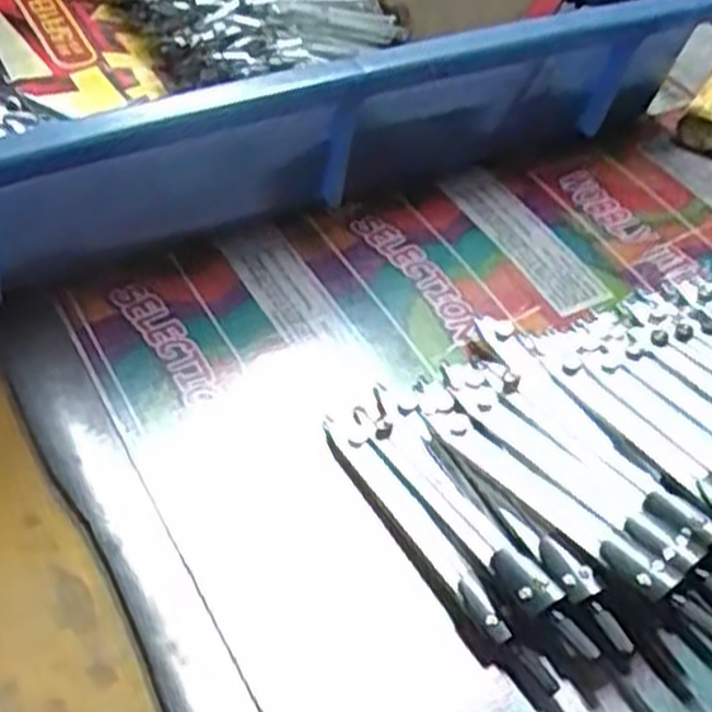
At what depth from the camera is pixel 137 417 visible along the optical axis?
0.327m

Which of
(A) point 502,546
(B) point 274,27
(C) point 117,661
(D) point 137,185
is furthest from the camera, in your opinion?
(B) point 274,27

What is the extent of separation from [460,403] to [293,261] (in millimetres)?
99

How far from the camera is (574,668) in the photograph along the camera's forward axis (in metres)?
0.292

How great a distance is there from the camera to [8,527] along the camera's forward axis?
0.288m

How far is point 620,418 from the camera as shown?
1.105ft

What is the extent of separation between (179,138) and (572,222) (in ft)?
0.637

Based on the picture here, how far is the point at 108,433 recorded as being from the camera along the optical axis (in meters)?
0.316

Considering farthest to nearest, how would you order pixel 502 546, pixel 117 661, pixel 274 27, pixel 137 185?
pixel 274 27 > pixel 137 185 > pixel 502 546 > pixel 117 661

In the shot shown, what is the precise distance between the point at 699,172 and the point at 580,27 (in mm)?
115

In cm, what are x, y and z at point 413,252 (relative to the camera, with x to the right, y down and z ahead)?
(2.4, -4.4, 40.5)

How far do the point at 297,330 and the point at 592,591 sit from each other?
147mm

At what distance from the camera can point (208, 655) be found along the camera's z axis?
270 mm

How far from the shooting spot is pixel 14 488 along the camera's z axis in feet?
0.977

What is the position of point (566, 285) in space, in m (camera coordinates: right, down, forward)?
(0.088, -0.030, 0.406)

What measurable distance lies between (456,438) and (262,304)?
9.6cm

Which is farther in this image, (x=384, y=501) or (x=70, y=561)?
(x=384, y=501)

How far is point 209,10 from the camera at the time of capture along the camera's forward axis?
16.63 inches

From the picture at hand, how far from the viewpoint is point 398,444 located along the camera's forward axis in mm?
331

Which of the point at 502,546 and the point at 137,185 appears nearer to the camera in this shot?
the point at 502,546

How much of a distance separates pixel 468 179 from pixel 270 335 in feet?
0.433

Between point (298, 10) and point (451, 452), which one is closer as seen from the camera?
point (451, 452)

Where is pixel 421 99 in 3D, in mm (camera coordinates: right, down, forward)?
(26, -104, 384)
